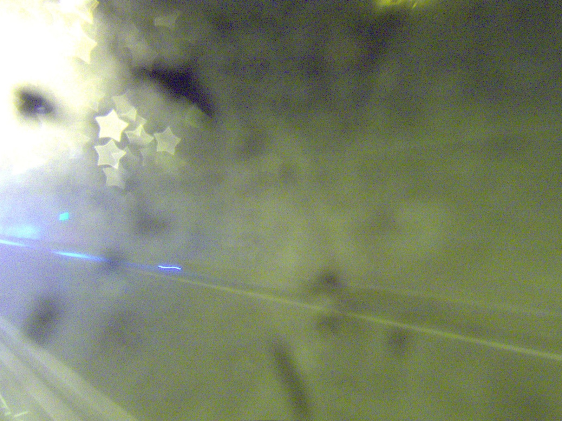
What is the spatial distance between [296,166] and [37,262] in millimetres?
8938

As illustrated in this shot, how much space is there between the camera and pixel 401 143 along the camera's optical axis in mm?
6408

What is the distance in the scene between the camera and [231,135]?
9.12 meters

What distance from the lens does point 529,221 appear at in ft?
17.2

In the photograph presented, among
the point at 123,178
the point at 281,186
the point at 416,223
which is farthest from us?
the point at 123,178

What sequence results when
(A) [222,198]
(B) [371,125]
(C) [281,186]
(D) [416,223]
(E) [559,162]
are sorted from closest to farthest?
(E) [559,162] → (D) [416,223] → (B) [371,125] → (C) [281,186] → (A) [222,198]

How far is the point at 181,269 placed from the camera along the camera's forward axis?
34.4 ft

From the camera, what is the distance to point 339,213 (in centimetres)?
726

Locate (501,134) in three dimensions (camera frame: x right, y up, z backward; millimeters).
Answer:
(3384, 1138, -5489)

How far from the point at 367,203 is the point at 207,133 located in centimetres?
508

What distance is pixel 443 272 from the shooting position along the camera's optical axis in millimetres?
5849

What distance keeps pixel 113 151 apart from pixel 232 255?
747cm

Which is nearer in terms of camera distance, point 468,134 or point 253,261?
point 468,134

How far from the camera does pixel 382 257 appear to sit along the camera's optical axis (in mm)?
6572

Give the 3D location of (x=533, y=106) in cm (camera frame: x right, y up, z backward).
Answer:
(365, 146, -519)

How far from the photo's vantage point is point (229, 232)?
9331mm

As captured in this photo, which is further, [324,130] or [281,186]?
[281,186]

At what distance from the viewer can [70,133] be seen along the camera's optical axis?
45.3 ft

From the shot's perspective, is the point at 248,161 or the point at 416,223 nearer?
the point at 416,223

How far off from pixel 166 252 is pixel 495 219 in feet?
29.3

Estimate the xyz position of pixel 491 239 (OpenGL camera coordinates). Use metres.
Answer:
(3.24, -0.43, -5.50)

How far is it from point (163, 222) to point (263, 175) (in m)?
4.64

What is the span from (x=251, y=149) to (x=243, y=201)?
130 centimetres
